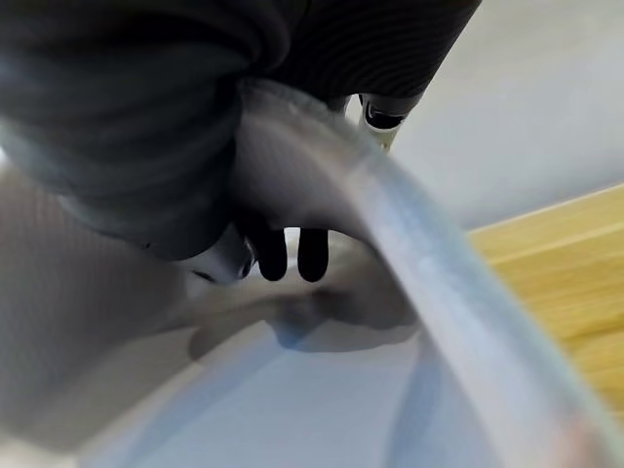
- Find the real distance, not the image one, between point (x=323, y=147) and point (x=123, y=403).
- 4.0in
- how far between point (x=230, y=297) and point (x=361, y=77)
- 4.2in
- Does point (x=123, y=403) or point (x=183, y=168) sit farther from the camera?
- point (x=123, y=403)
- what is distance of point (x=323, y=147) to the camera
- 3.3in
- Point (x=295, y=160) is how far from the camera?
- 3.6in
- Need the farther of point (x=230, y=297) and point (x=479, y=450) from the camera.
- point (x=230, y=297)
